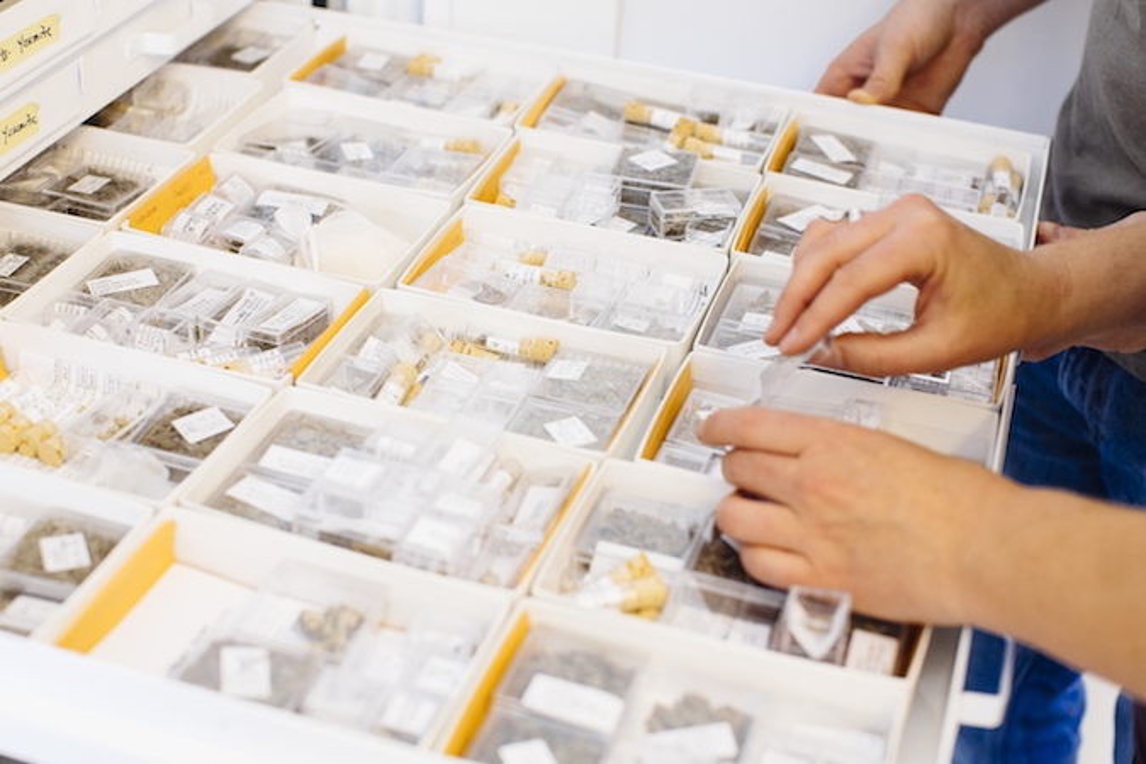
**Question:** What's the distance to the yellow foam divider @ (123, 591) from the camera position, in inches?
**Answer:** 35.1

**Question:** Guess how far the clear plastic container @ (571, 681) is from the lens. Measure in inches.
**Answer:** 33.6

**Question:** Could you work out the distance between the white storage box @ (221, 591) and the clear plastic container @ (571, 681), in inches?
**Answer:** 6.9

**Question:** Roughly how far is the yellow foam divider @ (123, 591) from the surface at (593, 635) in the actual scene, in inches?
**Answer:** 8.3

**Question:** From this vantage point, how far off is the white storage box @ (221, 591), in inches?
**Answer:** 36.0

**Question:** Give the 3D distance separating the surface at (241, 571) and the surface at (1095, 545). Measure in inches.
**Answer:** 15.0

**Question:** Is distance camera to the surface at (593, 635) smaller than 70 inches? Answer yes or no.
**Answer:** Yes

